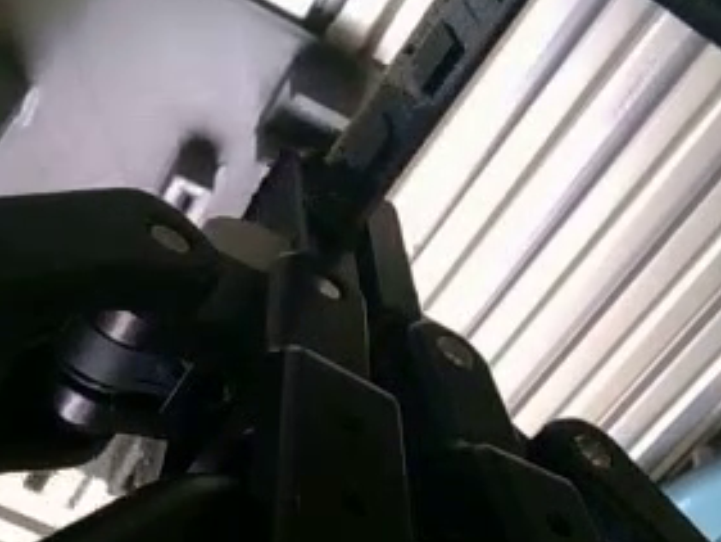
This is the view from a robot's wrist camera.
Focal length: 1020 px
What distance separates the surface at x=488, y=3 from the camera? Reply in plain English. I'd estimate 13.9cm.
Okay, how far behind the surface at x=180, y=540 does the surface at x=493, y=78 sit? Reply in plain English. 28.9cm farther.
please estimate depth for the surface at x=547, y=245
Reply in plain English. That's 40.1cm.
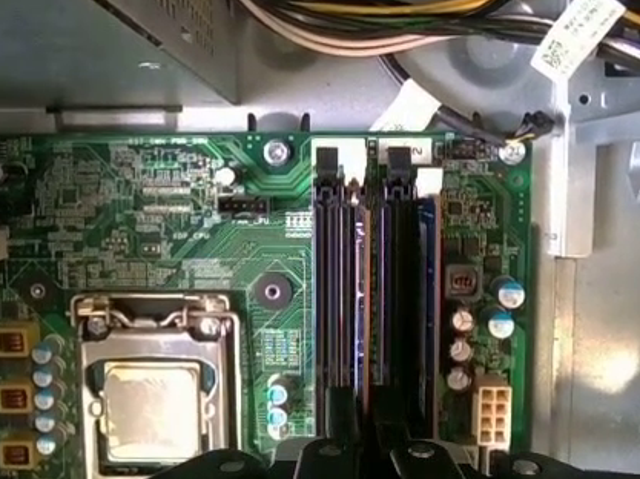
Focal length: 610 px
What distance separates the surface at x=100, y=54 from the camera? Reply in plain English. I'd estimate 10.8cm.
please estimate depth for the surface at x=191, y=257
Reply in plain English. That's 19.1cm.
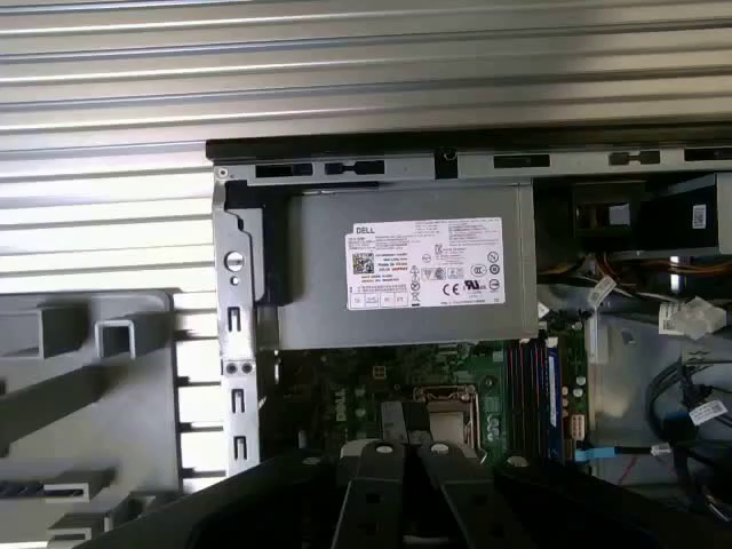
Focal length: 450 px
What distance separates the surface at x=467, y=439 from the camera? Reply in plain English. I'd estimate 36.4cm.
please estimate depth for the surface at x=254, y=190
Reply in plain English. That's 21.1cm.
